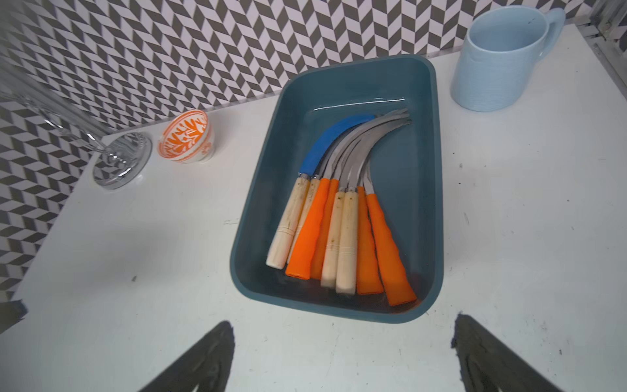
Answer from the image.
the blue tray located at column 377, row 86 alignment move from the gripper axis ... Right by 90mm, up by 83mm
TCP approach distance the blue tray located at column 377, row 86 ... 355mm
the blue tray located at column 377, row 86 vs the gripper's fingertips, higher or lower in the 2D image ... Higher
